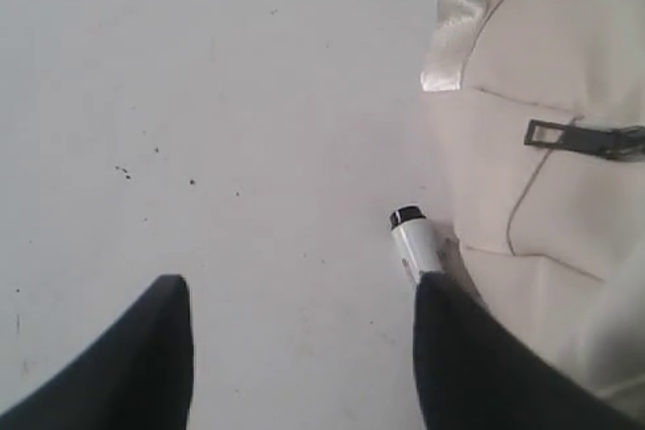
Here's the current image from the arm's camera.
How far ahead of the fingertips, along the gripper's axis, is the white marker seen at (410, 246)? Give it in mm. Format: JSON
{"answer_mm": 105}
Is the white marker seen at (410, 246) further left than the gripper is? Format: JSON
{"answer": false}
